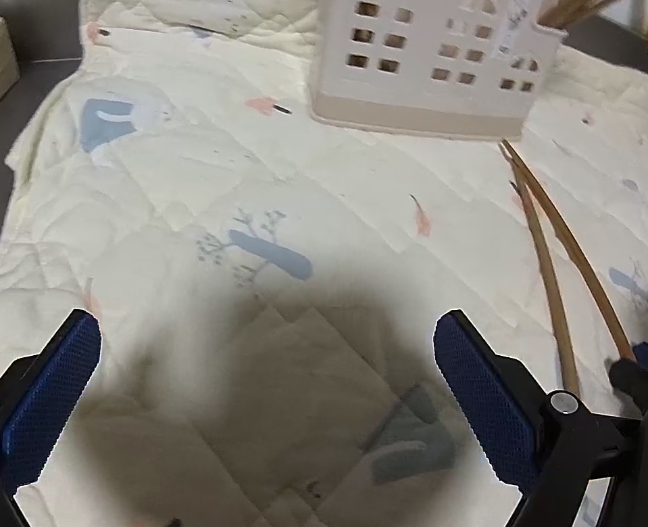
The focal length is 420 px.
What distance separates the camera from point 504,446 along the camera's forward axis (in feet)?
0.25

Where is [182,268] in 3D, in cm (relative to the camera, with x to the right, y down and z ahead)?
(-6.9, 0.4, 19.8)

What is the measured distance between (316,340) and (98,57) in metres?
0.29

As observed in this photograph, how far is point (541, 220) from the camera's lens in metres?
0.27

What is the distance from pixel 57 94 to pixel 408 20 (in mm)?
251

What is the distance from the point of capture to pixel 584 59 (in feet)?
1.22

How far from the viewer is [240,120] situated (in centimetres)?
27.6

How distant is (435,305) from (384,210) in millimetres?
68

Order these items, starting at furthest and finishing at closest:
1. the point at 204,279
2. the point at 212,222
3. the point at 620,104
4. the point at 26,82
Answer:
the point at 620,104 → the point at 26,82 → the point at 212,222 → the point at 204,279

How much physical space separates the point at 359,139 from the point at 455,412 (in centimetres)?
19.4

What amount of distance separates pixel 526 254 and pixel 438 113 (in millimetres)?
124

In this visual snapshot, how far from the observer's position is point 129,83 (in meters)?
0.27

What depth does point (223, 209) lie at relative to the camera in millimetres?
225

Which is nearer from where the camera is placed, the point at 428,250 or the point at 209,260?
the point at 209,260

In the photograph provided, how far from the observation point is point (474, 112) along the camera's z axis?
296mm

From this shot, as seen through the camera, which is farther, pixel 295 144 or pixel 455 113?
pixel 455 113

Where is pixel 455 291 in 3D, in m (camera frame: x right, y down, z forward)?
(0.072, 0.017, 0.219)

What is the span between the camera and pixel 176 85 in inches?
11.17

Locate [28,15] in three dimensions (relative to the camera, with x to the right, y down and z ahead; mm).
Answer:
(-284, -232, 273)

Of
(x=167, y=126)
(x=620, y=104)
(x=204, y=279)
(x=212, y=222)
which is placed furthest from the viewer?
(x=620, y=104)

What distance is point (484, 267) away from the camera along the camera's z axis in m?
0.23

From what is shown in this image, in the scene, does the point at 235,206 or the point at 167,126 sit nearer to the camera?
the point at 235,206

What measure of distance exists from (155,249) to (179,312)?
40 millimetres
